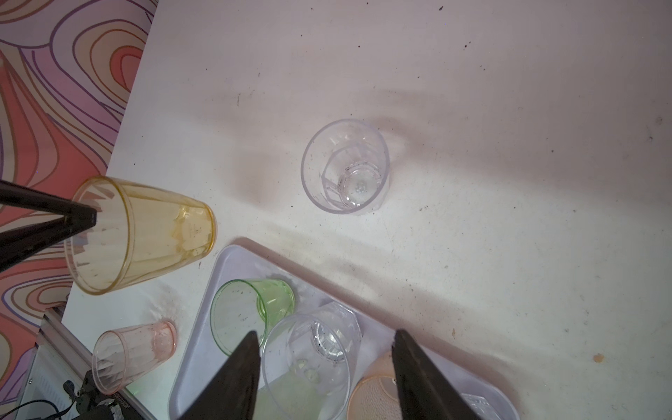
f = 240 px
How far from the camera would you say the tray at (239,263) is? [millimeters] Leave out the unit. -> 347
quick check: the tray left or right of the tool tip -> left
